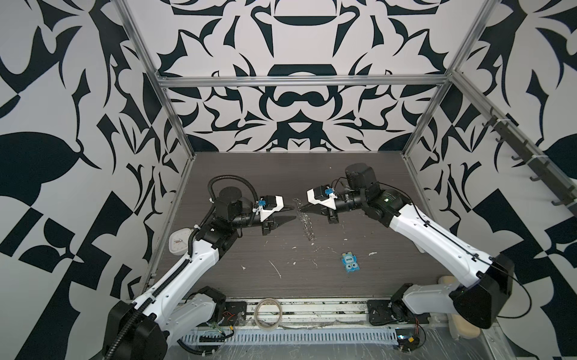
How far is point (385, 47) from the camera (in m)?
0.862
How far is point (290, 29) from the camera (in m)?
0.816
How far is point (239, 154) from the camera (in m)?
1.225
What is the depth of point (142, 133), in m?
0.873
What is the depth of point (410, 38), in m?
0.840
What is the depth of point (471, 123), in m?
0.843
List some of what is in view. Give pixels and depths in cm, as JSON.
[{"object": "small green circuit board", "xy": [409, 337], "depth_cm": 71.9}, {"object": "blue owl keychain", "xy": [349, 261], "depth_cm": 85.0}, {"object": "clear tape roll", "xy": [266, 328], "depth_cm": 71.4}, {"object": "white perforated cable duct", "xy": [240, 336], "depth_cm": 71.7}, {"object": "aluminium frame crossbar", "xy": [161, 80], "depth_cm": 92.8}]
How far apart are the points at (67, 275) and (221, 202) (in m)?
0.427
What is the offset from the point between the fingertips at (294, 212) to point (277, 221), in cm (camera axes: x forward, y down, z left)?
-5.4, 1.7, 4.7
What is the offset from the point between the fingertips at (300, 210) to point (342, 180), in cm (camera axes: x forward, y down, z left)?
-5.2, -8.9, -11.0
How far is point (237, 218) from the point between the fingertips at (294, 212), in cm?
16.7
